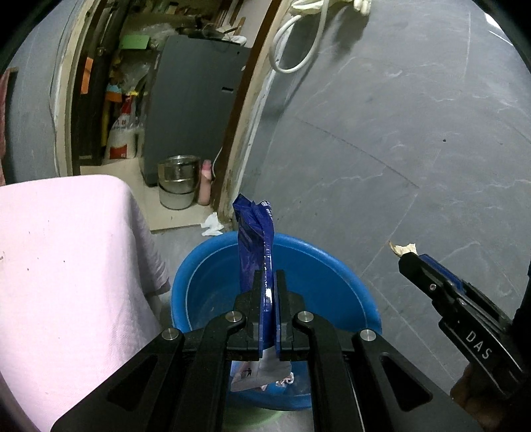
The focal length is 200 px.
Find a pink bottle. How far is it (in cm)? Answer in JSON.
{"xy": [205, 182], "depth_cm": 97.5}
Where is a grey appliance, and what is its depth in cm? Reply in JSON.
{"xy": [192, 106], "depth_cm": 87.7}
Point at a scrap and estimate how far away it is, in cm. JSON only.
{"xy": [403, 248], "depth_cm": 14.4}
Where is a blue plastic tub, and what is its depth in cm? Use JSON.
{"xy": [332, 269], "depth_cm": 31.8}
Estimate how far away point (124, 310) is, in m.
0.098
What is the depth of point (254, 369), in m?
0.093
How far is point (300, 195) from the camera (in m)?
0.730
